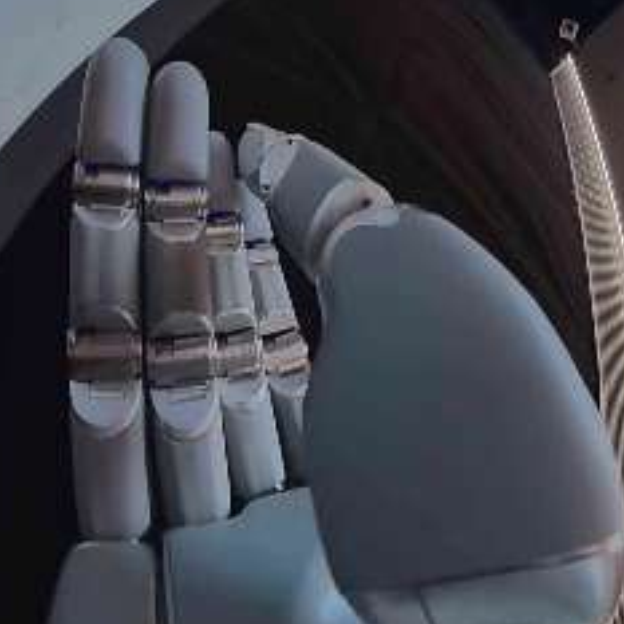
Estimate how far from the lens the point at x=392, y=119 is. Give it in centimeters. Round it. About 104 cm from the camera.
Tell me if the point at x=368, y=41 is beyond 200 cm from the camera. No.
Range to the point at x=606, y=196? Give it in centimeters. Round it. It's roughly 167 cm from the lens.
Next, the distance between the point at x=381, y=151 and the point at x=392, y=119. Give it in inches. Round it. Somewhere around 5 in.
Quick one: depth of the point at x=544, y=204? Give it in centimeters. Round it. I'd say 154 cm.
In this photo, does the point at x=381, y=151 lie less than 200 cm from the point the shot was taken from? Yes.
